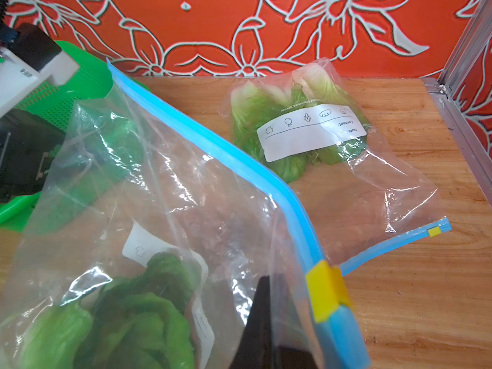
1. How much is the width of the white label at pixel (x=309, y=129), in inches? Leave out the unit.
2.2
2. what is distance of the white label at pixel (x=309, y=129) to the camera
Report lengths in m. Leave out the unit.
0.311
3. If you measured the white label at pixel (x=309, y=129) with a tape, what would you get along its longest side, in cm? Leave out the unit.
13.6
